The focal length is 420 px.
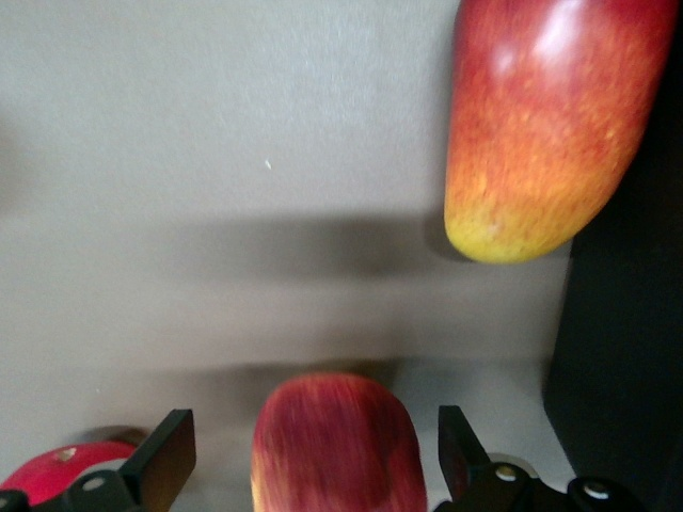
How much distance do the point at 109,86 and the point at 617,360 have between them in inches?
8.75

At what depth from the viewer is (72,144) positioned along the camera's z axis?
0.589 ft

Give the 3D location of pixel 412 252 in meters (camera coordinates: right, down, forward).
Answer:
(0.030, -0.004, 0.185)

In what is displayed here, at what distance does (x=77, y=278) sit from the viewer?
0.642 feet

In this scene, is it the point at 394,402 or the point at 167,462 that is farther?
the point at 394,402

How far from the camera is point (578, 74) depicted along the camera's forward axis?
111mm

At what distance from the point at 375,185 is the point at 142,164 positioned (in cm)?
10.2

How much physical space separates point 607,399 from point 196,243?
17.5cm

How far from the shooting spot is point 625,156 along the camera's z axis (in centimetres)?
12.3

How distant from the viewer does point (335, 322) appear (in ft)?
0.638

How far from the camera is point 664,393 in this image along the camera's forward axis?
11.5 centimetres

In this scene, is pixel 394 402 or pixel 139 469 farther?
pixel 394 402

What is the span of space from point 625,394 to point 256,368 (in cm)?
15.2

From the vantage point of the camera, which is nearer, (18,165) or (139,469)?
(139,469)

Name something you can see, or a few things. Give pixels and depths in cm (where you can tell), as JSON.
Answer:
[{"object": "pomegranate", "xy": [64, 476]}, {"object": "apple", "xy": [336, 448], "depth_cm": 13.7}]

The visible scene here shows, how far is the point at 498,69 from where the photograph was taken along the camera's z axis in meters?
0.121

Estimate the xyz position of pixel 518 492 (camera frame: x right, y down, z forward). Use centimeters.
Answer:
(4.1, 5.5, 9.7)

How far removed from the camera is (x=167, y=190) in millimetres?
183
